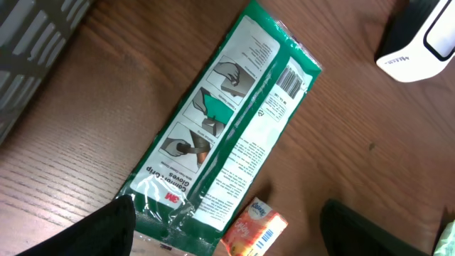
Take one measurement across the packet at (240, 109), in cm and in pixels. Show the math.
Actual span ≈ 30.2 cm
Endpoints: (154, 238), (290, 35)
Span in the image = √((290 − 154)² + (238 − 35)²) = 244 px
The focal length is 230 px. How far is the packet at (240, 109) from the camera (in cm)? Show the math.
Distance from the camera = focal length × actual span / span in the image = 230 × 30.2 / 244 = 28.5 cm
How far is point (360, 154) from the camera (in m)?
0.388
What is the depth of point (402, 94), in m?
0.418
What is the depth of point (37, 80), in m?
0.193
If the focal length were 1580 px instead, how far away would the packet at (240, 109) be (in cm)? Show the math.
Distance from the camera = focal length × actual span / span in the image = 1580 × 30.2 / 244 = 195.6 cm
